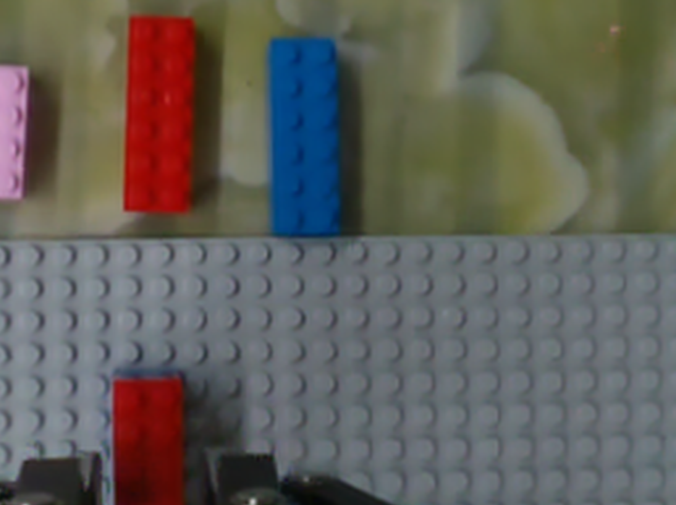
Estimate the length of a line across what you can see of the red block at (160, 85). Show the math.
Physical size ≈ 4.5 cm
Edges: (157, 211), (163, 18)
Size in pixels = √((163 - 157)² + (211 - 18)²) = 193 px
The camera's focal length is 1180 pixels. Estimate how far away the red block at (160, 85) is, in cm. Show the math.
Distance = focal length · physical size / size in pixels = 1180 · 4.5 / 193 = 27.5 cm
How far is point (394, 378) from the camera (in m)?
0.283
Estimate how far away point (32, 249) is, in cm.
28.1
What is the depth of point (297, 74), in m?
0.281
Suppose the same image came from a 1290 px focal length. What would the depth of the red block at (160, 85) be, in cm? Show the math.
Distance = focal length · physical size / size in pixels = 1290 · 4.5 / 193 = 30.1 cm
